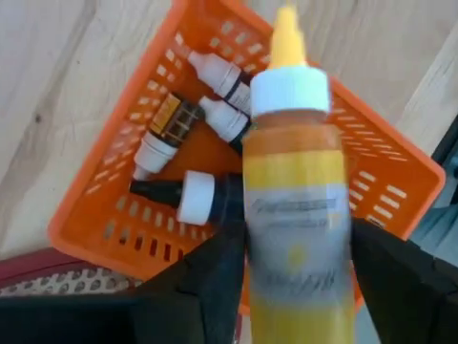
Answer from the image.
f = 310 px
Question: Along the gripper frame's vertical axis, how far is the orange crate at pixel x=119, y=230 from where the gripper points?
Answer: Down: 1.4 cm

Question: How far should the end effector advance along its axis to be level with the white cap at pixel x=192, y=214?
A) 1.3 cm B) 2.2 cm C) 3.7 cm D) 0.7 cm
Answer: C) 3.7 cm

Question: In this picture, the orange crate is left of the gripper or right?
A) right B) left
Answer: B) left

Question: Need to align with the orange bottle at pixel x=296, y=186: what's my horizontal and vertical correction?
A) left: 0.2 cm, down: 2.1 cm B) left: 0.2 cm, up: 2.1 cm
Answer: B) left: 0.2 cm, up: 2.1 cm

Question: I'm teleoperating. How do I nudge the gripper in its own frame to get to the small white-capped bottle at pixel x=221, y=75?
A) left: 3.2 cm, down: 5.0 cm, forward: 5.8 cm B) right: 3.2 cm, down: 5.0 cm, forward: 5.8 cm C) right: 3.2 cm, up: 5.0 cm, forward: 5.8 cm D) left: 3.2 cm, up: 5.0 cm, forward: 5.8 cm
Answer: D) left: 3.2 cm, up: 5.0 cm, forward: 5.8 cm

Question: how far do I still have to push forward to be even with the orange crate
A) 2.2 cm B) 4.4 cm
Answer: A) 2.2 cm

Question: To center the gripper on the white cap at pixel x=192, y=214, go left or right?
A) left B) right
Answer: A) left

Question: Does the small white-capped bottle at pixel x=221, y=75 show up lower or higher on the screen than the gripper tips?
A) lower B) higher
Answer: B) higher

